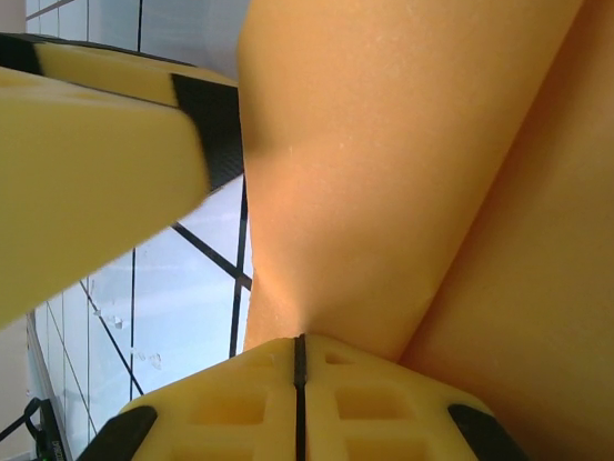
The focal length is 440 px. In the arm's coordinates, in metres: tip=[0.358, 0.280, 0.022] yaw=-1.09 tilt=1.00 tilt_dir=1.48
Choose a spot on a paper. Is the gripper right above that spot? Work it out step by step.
Paper: at (403, 128)
Going straight down, the gripper lands at: (337, 350)
Error right in the picture ≈ 0.025 m
Error up in the picture ≈ 0.047 m
Picture right, in the arm's axes = (cos(yaw), sin(yaw)) = (cos(-1.09), sin(-1.09)) = (0.462, -0.887)
Picture up, in the arm's axes = (-sin(yaw), cos(yaw)) = (0.887, 0.462)
Move = error right × picture right + error up × picture up = 0.025 × (0.462, -0.887) + 0.047 × (0.887, 0.462) = (0.053, 0.000) m
Target = tip + move = (0.358, 0.280) + (0.053, 0.000) = (0.411, 0.280) m
Distance to move = √(0.053² + 0.000²) = 0.053 m
Lined up (within 0.02 m)? 0.053 ≥ 0.02, so no
